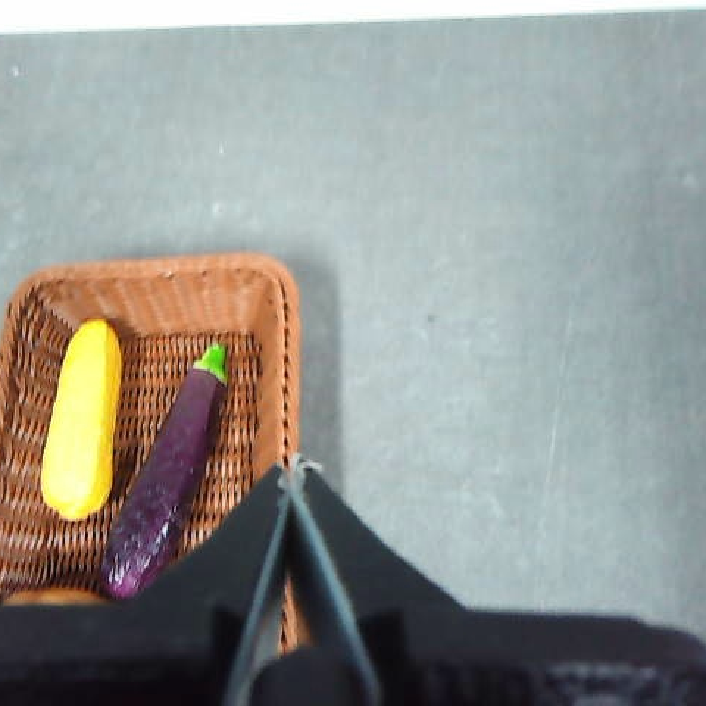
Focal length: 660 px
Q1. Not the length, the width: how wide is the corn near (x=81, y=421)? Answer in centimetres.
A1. 4.0 centimetres

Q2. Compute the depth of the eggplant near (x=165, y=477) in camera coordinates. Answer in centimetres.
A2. 39.7 centimetres

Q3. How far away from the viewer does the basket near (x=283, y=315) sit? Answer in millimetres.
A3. 410 millimetres

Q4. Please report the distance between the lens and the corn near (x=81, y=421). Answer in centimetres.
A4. 41.2 centimetres

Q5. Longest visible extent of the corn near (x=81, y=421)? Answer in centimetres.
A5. 13.1 centimetres

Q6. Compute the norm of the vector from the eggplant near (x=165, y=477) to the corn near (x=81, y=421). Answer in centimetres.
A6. 6.5 centimetres

